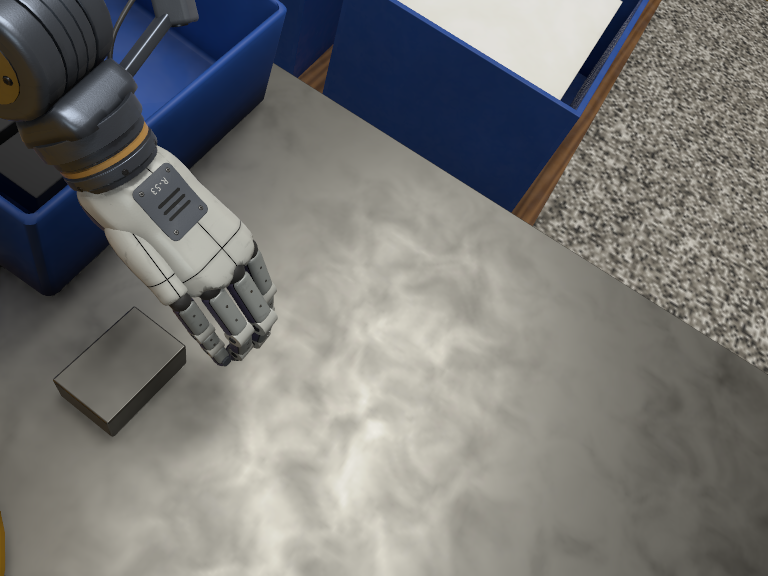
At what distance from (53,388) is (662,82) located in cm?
240.9

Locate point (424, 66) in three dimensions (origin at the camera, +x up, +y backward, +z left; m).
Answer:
(0.482, -1.427, -0.088)

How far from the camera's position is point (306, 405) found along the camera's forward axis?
2.012ft

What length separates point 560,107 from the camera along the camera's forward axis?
132.9 centimetres

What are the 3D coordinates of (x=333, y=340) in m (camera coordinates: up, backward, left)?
(-0.052, -0.651, 0.050)

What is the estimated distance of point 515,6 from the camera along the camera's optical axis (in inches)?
64.53

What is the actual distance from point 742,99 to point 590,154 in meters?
0.815

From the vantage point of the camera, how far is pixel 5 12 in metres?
0.313

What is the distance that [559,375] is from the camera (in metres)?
0.696

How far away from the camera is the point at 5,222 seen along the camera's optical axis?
1.640 feet

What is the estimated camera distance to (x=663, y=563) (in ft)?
2.052

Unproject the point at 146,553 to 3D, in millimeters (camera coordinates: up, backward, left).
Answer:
(-212, -524, 190)

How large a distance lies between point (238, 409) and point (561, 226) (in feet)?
5.048

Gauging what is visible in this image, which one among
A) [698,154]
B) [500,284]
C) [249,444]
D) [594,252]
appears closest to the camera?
[249,444]

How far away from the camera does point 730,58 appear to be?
2.586 m

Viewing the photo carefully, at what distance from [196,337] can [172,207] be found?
0.302 feet

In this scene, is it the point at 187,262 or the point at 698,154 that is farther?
the point at 698,154

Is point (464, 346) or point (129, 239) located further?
point (464, 346)

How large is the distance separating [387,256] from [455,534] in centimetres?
29.1

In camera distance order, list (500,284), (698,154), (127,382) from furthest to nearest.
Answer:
(698,154) > (500,284) > (127,382)

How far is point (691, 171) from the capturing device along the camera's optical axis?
7.259 feet

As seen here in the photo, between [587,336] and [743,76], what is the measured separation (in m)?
2.337

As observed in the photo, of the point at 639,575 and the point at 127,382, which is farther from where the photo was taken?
the point at 639,575
